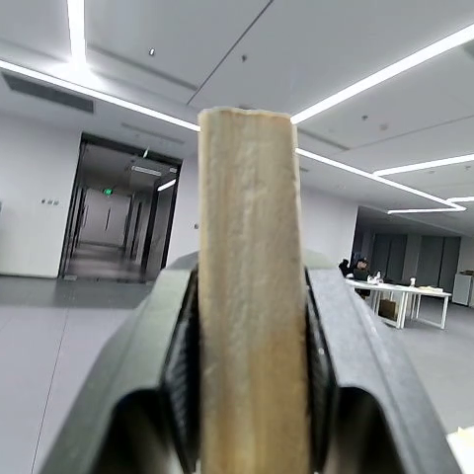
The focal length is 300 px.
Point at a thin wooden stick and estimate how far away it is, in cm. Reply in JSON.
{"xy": [251, 283], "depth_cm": 6.5}
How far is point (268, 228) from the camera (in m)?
0.067
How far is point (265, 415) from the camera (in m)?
0.063
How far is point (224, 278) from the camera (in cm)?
6.5
